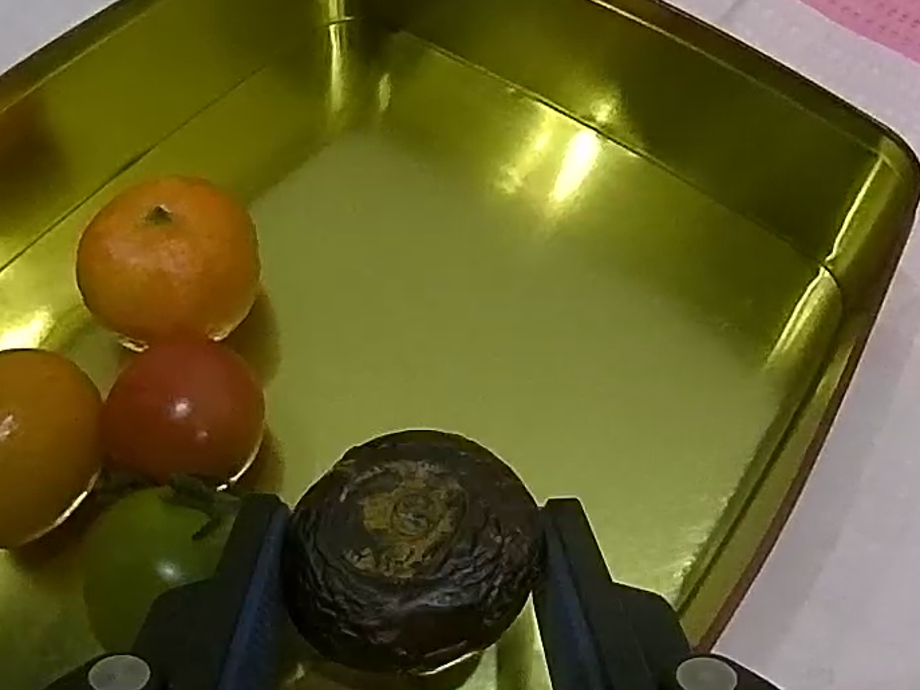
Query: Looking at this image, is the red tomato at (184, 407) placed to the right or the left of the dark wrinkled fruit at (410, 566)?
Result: left
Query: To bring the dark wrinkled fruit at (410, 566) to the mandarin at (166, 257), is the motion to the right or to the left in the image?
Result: left
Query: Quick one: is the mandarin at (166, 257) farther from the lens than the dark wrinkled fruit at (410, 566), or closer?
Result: farther
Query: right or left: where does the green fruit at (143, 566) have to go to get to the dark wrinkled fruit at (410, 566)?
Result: right
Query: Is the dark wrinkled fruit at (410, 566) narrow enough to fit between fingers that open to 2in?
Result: yep
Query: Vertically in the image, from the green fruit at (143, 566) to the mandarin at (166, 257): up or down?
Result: up
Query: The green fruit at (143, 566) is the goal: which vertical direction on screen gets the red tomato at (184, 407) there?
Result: down
